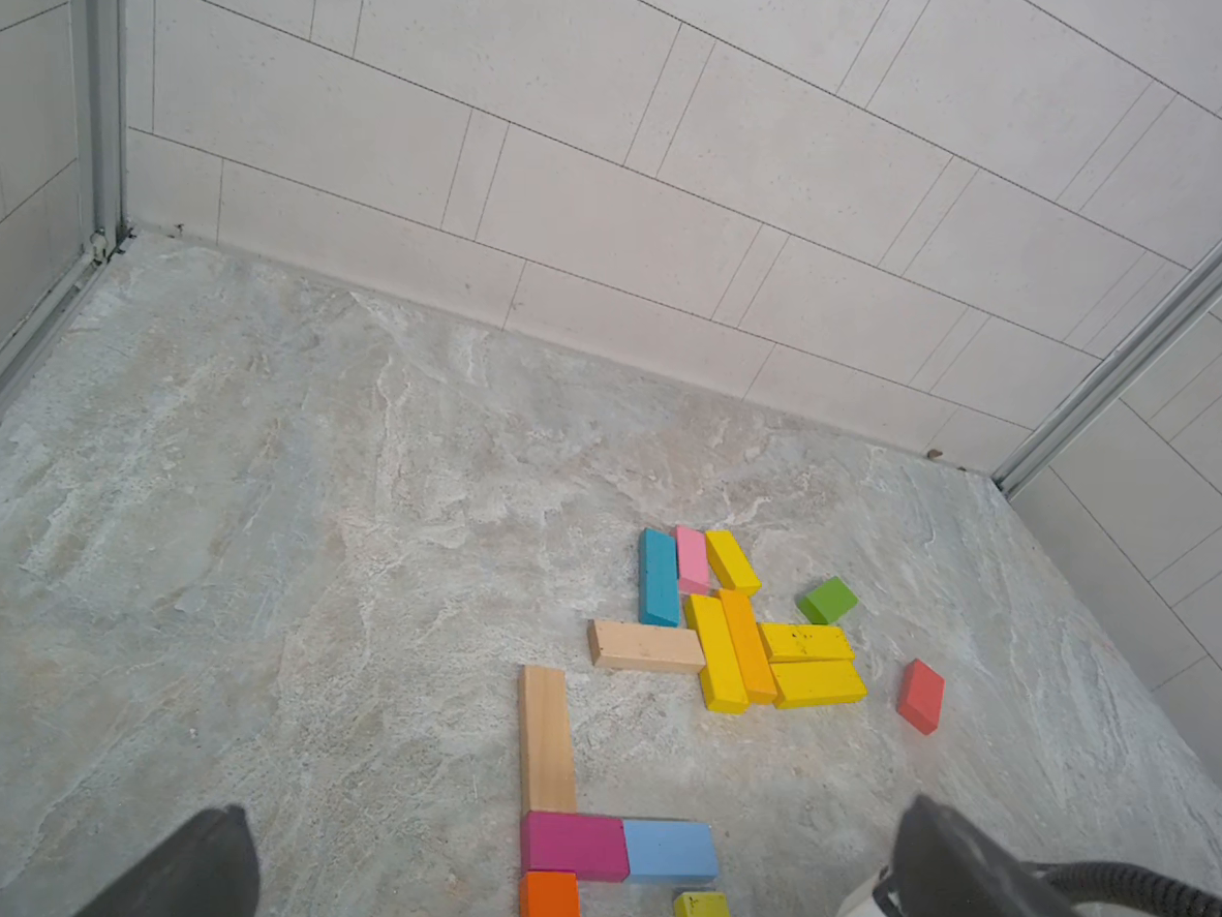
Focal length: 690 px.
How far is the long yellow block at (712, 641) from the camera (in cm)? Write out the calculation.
Actual size ≈ 8.5 cm
Edges: (702, 597), (730, 712)
Size in the image = √((730 − 702)² + (712 − 597)²) = 118 px
Depth = focal length × actual size / size in the image = 690 × 8.5 / 118 = 49.7 cm
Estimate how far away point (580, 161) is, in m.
0.669
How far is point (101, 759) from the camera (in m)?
0.330
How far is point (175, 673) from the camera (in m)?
0.369
